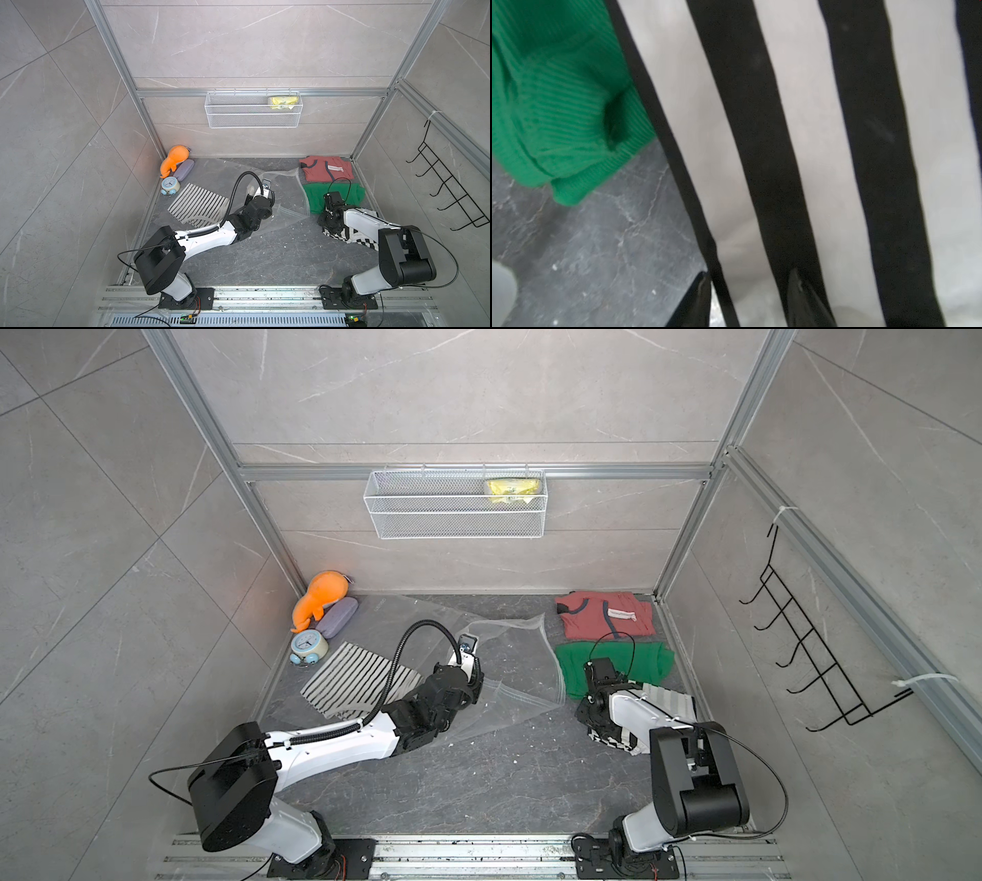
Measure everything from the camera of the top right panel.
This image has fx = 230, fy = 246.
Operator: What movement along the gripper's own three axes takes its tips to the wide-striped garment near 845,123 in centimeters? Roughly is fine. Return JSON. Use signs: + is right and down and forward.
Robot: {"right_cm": 3, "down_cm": -6, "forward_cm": 2}
